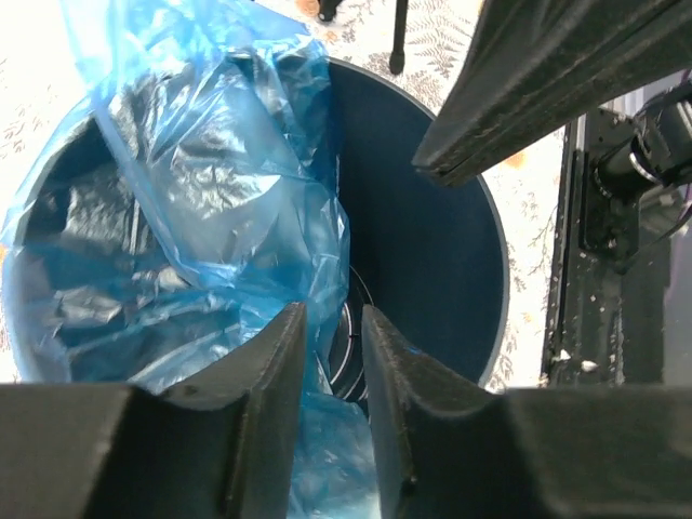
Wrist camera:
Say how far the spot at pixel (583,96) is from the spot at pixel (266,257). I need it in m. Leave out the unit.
0.113

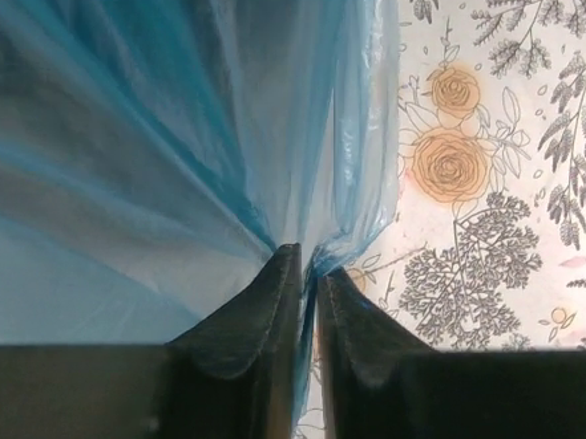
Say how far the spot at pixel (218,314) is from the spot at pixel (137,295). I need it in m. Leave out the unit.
0.173

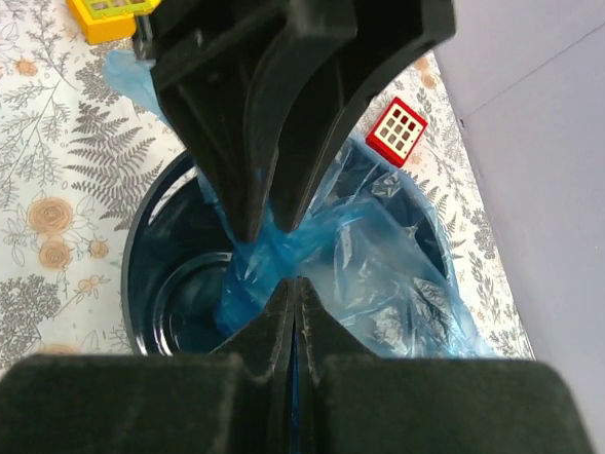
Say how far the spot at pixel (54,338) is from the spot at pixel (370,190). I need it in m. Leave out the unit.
0.327

